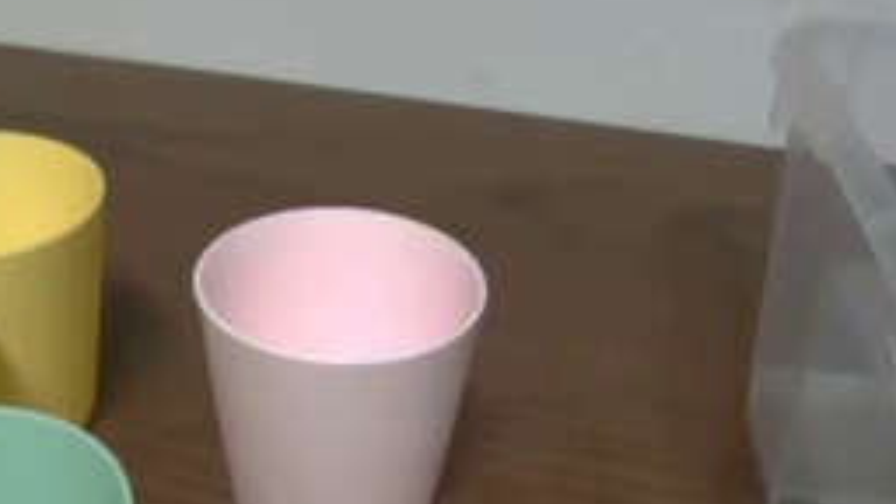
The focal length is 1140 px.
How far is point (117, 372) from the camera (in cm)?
39.9
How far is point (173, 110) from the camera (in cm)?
58.6
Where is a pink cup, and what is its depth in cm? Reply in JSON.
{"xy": [337, 292], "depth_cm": 34.2}
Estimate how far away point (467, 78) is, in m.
0.615
